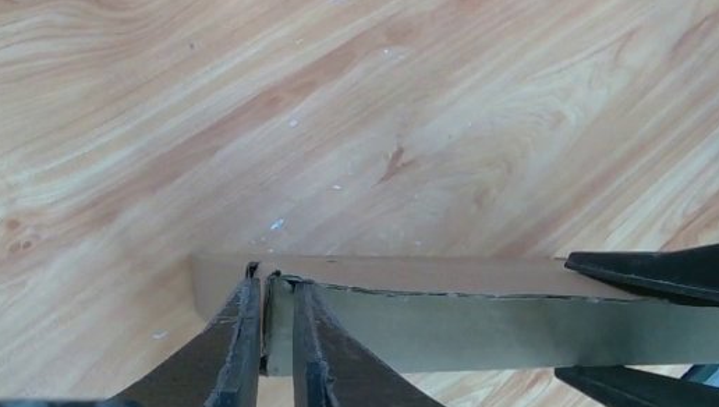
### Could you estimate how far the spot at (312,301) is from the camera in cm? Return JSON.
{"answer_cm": 12.5}

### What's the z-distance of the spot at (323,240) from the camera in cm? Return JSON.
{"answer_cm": 31.2}

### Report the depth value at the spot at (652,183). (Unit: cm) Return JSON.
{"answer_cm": 39.4}

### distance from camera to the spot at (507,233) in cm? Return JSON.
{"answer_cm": 35.2}

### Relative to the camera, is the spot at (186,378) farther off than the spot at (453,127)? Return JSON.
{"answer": false}

